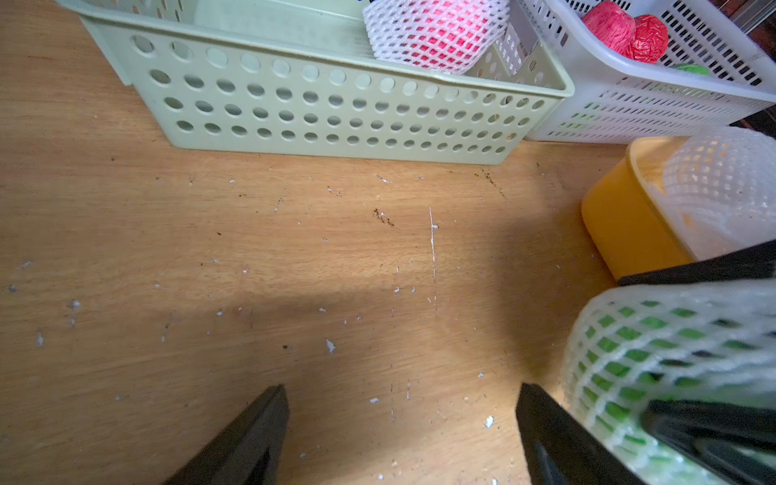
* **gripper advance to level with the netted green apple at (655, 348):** 1.6 cm.
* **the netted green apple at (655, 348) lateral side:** Right.
